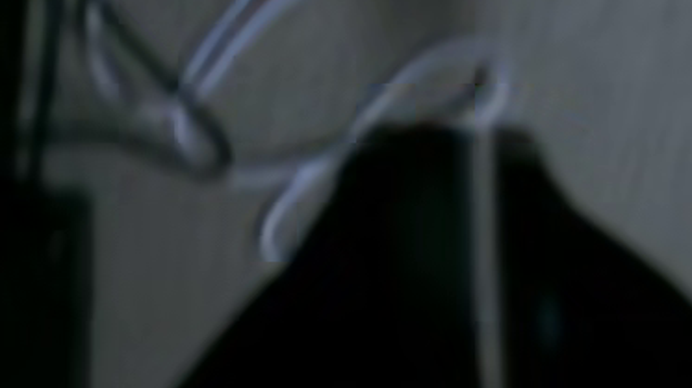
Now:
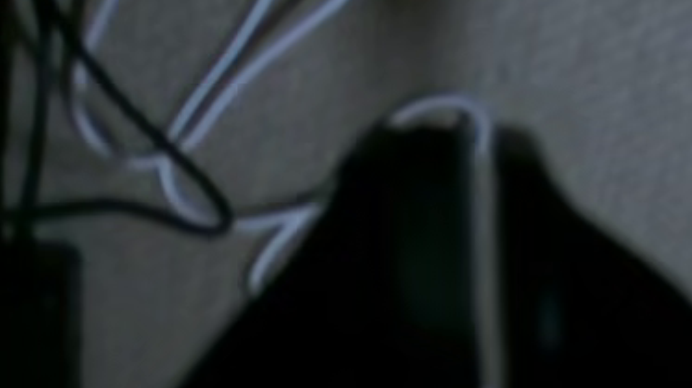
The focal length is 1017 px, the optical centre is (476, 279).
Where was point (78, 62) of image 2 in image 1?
[92, 1]
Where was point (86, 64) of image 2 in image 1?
[99, 3]
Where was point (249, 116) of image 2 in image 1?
[264, 59]
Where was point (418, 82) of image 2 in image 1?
[437, 28]
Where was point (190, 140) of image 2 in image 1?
[204, 83]
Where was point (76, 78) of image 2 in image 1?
[90, 19]
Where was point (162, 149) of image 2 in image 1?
[175, 93]
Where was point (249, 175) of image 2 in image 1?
[263, 120]
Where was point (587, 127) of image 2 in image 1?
[610, 82]
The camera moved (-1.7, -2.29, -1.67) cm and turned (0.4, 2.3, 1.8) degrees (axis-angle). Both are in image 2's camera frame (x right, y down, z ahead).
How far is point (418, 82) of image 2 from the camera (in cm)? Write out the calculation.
Same point in image 1: (437, 28)
Lens distortion: small
Corrected for the turn = (437, 28) rotated by (-0.4, -2.3, -1.8) degrees = (388, 37)
Disparity in y = 37 - 82 = -45 px
Pixels from centre = 37 - 279 = -242 px
Depth = (focal length * move down - pixels from centre * move ahead) / disparity = (1017 * (-2.29) - (-242) * (-1.67)) / (-45) = (-2328.93 - 404.14) / (-45) = -2733.07 / (-45) = 60.7 cm
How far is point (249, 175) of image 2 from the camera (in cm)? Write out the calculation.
Same point in image 1: (263, 120)
Lens distortion: small
Corrected for the turn = (263, 120) rotated by (-0.4, -2.3, -1.8) degrees = (215, 133)
Disparity in y = 133 - 175 = -42 px
Pixels from centre = 133 - 279 = -146 px
Depth = (focal length * move down - pixels from centre * move ahead) / disparity = (1017 * (-2.29) - (-146) * (-1.67)) / (-42) = (-2328.93 - 243.82) / (-42) = -2572.75 / (-42) = 61.3 cm
